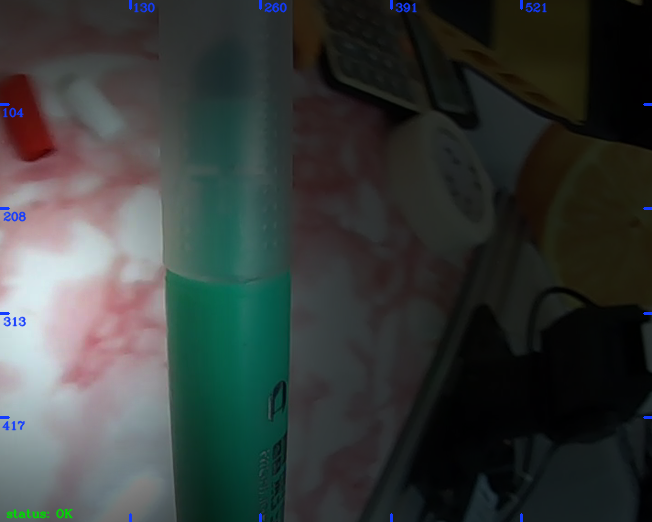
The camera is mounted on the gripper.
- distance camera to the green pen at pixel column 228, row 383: 7 centimetres
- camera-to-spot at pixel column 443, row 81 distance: 55 centimetres
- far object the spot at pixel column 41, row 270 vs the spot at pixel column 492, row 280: The spot at pixel column 492, row 280
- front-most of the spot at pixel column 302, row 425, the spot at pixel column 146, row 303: The spot at pixel column 146, row 303
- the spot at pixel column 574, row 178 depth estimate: 66 centimetres
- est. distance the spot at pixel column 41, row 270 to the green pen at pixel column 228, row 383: 20 centimetres
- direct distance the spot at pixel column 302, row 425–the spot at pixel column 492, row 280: 31 centimetres
